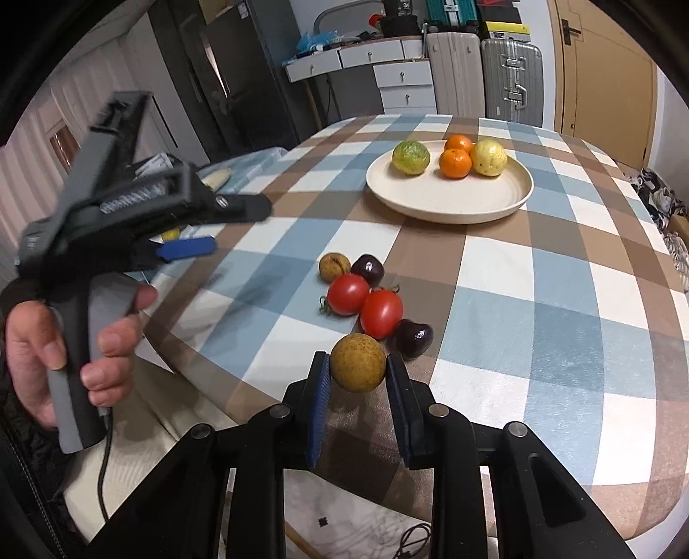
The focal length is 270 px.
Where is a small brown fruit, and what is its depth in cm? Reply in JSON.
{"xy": [334, 265], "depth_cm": 22.3}
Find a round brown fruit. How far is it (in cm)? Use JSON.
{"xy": [358, 363], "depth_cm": 11.7}
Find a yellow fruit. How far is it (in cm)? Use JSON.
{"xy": [489, 157], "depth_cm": 26.6}
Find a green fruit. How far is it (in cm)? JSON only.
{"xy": [410, 157], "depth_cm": 29.7}
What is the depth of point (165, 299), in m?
0.295
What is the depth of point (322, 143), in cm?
52.7
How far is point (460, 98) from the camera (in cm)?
123.8
